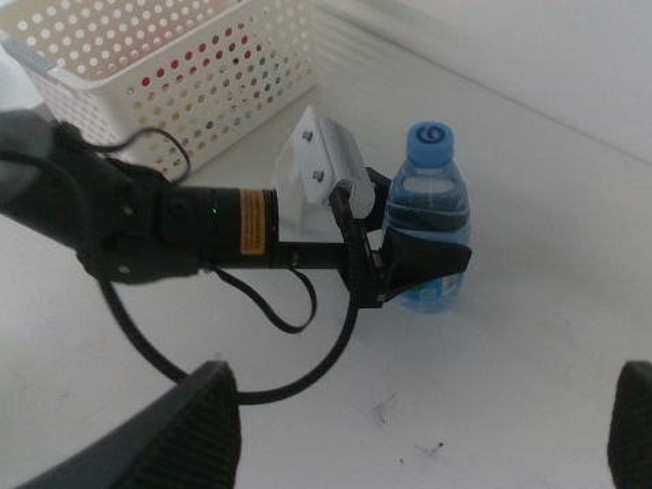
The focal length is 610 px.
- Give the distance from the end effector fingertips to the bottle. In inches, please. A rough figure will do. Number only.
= 12
